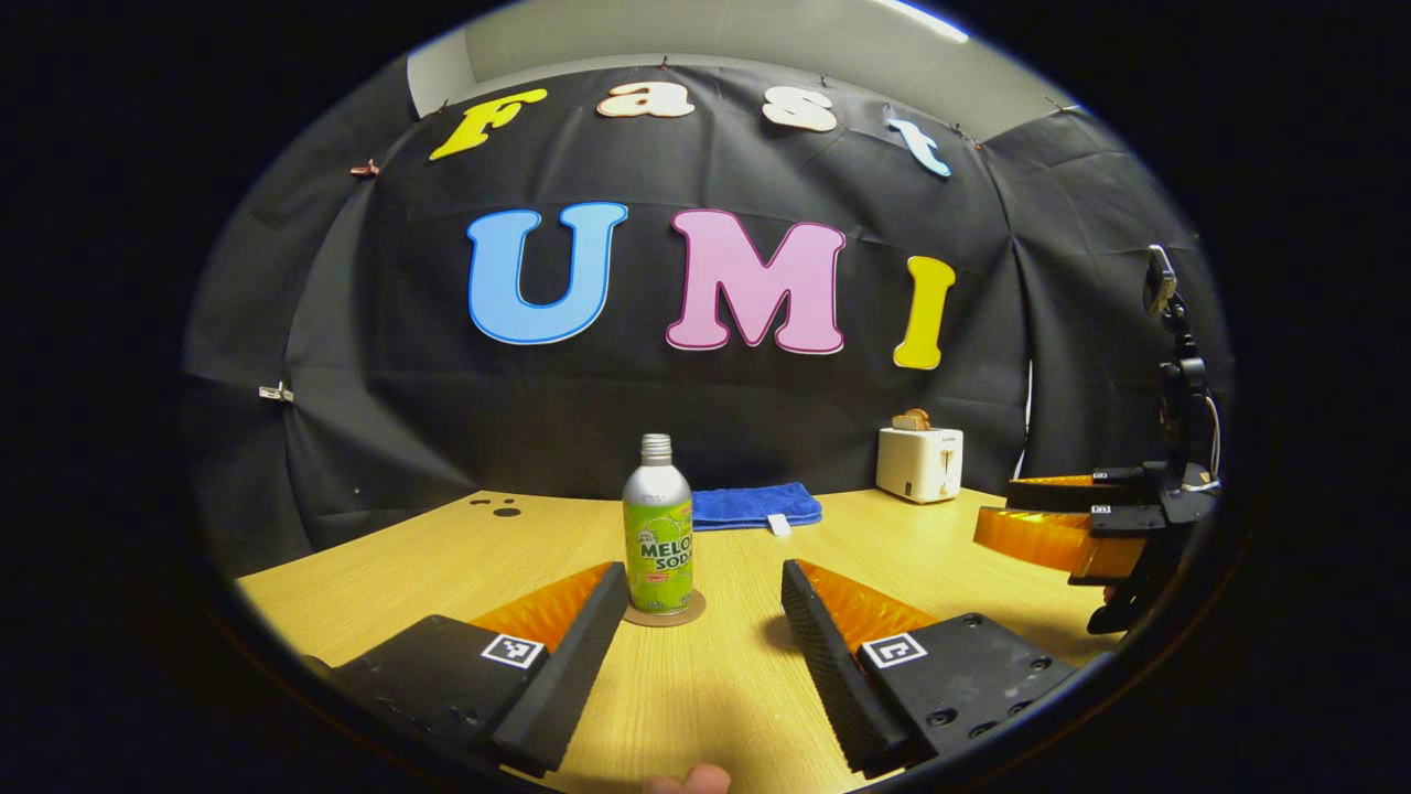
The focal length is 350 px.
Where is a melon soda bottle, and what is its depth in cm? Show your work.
Location: (657, 525)
Opposite edges: (624, 525), (692, 523)
Size in the image = sqrt((692 - 624)^2 + (525 - 523)^2) = 68 px
Physical size: about 5.5 cm
Distance from the camera = focal length * physical size / size in the image = 350 * 5.5 / 68 = 28.3 cm
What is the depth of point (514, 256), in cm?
51.5
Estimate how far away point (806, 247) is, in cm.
59.5
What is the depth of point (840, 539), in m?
0.447
